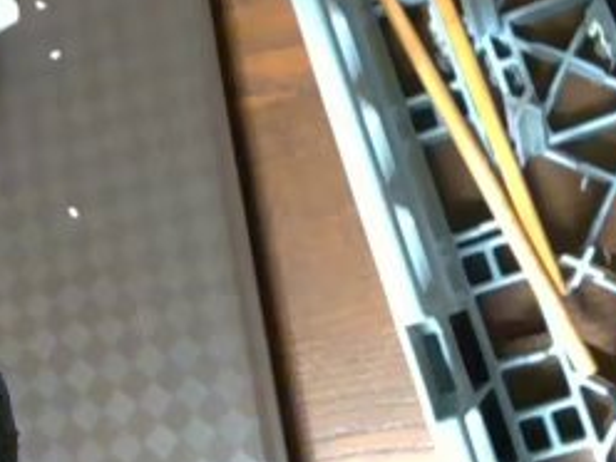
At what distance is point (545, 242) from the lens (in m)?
0.31

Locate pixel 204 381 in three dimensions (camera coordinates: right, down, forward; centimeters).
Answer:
(-4.5, 6.6, 37.2)

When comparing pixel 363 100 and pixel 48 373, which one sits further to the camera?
pixel 48 373

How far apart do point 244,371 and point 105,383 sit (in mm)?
68

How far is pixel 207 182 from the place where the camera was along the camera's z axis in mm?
378

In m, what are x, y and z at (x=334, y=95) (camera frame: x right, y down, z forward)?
(0.009, -0.044, 0.260)

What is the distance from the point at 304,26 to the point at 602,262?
15.6 centimetres

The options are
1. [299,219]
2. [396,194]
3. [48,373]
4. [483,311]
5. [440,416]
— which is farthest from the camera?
[48,373]

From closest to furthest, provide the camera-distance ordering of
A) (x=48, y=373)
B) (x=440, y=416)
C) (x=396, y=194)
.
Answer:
(x=440, y=416) < (x=396, y=194) < (x=48, y=373)

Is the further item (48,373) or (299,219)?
(48,373)

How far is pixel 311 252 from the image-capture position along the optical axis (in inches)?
14.35

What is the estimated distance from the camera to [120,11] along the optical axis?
0.40m

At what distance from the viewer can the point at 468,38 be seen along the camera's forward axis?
12.87 inches

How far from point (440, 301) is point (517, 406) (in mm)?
79

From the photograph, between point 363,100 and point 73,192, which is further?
point 73,192

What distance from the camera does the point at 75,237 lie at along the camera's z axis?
1.300ft

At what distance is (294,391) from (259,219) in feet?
0.25

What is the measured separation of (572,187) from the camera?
0.33 meters

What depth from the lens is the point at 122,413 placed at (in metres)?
0.38

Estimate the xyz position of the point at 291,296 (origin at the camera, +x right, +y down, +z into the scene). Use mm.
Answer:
(-6, 28, 366)

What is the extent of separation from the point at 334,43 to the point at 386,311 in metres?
0.13

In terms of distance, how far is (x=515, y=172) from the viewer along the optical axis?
0.31m

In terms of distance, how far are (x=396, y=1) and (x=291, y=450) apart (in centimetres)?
19.8
